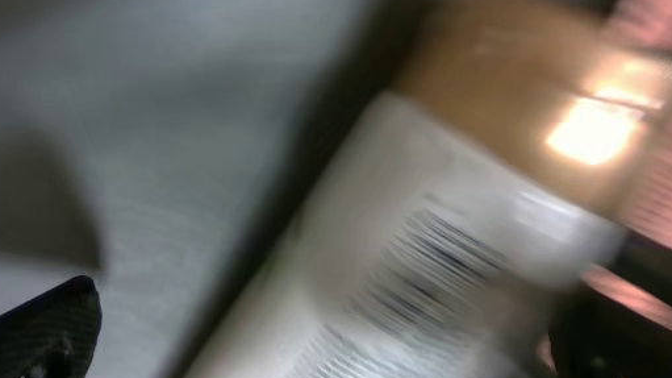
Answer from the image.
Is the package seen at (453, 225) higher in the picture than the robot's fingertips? yes
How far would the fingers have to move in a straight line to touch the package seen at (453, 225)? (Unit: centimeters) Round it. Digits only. 4
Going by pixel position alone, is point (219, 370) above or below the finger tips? below
